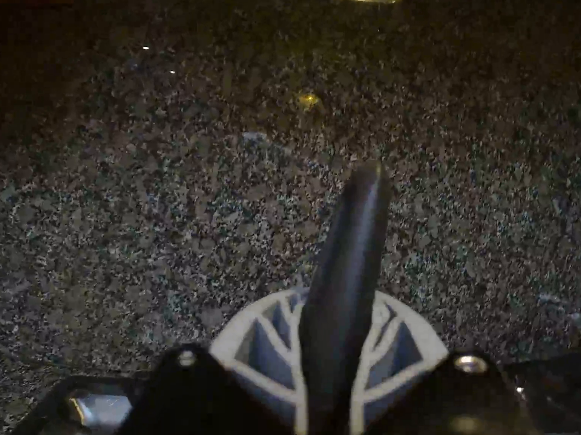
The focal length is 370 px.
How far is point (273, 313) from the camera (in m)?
0.104
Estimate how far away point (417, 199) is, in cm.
48.5
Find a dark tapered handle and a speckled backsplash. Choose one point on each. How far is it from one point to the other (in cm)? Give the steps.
Dark tapered handle: at (334, 321), depth ≈ 9.9 cm
Speckled backsplash: at (97, 214), depth ≈ 41.8 cm
Gap in the image plane ≈ 27.7 cm
Depth gap = 41.8 - 9.9 = 31.9 cm
Distance = √(gap in the image plane² + depth gap²) = √(27.7² + 31.9²) = 42.2 cm
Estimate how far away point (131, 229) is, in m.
0.426
